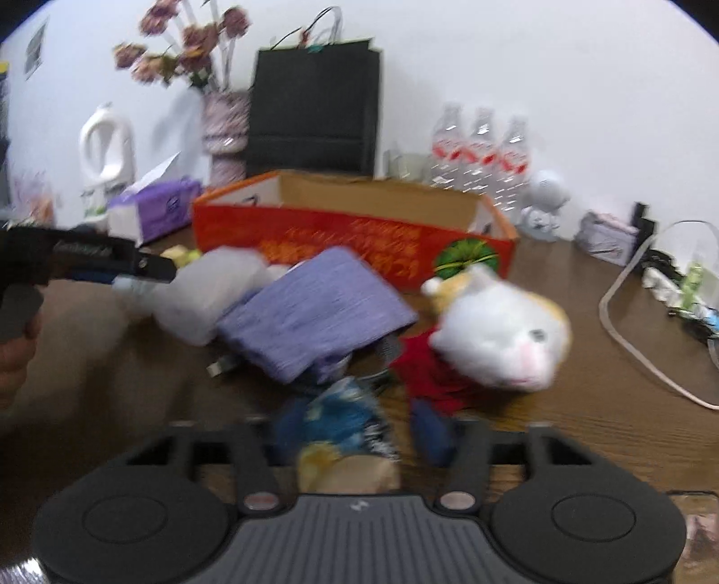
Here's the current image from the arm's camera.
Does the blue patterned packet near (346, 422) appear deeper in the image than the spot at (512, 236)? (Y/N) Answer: N
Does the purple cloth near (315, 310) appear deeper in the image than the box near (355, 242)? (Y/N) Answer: N
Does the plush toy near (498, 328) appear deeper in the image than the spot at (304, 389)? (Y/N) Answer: N
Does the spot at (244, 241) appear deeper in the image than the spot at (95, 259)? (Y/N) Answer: Y
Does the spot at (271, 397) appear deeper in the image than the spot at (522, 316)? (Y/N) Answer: Y
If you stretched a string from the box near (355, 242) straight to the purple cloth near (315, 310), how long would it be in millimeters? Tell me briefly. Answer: Roughly 102 mm.
